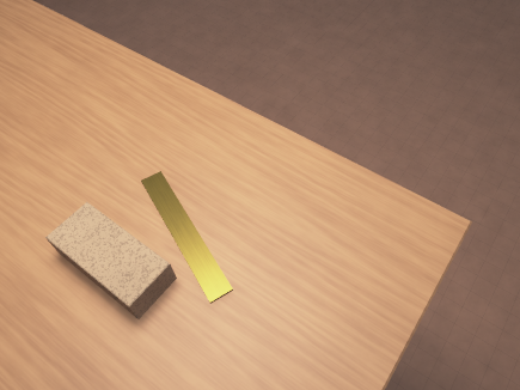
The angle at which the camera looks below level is 55 deg.
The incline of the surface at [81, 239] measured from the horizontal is 0 deg.
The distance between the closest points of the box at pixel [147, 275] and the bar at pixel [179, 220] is 14 mm.
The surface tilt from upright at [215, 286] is 90 deg.
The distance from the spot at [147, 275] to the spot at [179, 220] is 75 mm.
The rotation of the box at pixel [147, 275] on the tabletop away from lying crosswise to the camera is 38 deg.
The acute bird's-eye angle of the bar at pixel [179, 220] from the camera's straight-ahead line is 26 deg.
